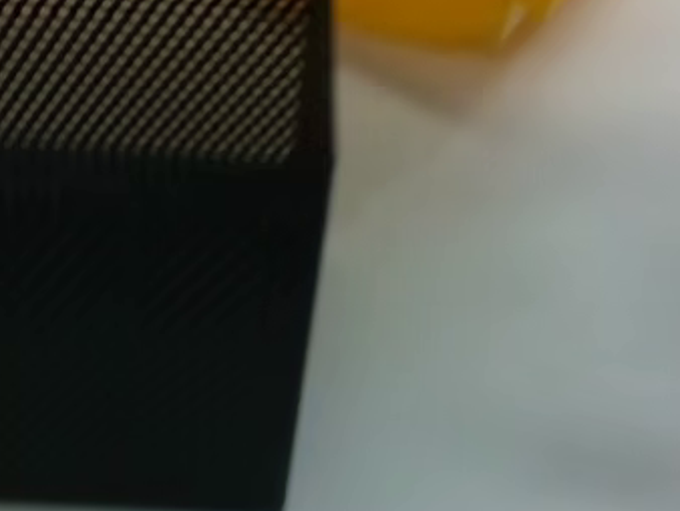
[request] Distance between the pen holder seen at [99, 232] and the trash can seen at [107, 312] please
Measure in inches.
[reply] Approximately 0.7 inches
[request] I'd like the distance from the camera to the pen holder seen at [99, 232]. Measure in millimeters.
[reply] Approximately 158 millimeters
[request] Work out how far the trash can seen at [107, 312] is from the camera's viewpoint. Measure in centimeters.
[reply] Approximately 17.3 centimeters
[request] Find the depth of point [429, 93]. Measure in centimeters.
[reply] Approximately 30.5 centimeters
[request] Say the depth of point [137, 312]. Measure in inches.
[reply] Approximately 6.8 inches
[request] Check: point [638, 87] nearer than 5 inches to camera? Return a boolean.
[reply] False
